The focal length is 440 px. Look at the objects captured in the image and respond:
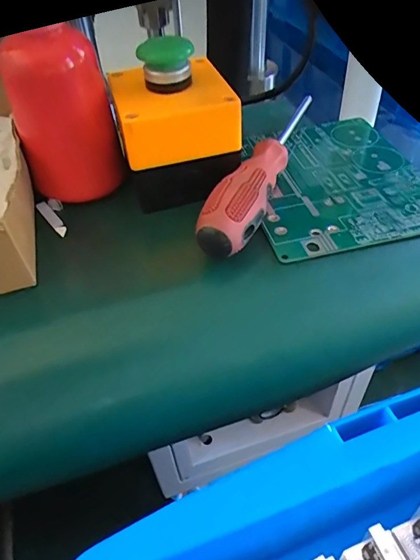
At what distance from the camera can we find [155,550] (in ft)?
0.692

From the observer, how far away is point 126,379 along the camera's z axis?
246 millimetres

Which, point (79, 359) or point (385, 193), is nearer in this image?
point (79, 359)

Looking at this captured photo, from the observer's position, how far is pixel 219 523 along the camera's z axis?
0.218 m

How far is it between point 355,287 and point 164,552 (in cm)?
16.9

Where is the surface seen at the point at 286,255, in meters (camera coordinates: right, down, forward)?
(0.044, -0.014, 0.258)

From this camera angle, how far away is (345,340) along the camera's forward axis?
261 mm

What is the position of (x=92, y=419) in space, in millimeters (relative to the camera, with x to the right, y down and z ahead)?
(-63, 75, 240)

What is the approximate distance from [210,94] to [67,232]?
0.125 m

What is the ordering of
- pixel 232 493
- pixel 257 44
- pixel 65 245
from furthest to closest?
pixel 257 44
pixel 65 245
pixel 232 493

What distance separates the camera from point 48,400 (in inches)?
9.46

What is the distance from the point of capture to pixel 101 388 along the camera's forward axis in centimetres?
24.4

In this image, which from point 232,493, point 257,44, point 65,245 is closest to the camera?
point 232,493

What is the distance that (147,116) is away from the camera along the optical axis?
10.00 inches

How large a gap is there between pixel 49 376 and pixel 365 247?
193mm

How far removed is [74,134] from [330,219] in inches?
6.54

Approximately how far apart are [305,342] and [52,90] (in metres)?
0.206

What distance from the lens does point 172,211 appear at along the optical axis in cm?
29.2

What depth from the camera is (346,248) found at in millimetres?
258

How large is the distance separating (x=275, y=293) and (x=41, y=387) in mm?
139

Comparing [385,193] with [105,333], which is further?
[385,193]

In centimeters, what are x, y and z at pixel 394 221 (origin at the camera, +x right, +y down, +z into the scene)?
(11.4, -3.6, 27.4)

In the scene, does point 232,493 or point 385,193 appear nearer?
point 232,493
